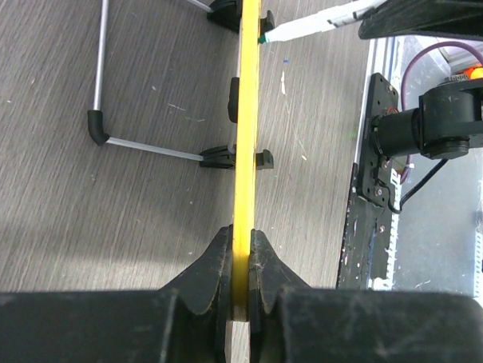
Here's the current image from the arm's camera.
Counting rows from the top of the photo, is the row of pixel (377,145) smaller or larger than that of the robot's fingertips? smaller
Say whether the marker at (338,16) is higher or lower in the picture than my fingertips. higher
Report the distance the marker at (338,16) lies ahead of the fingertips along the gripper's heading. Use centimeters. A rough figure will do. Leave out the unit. 10
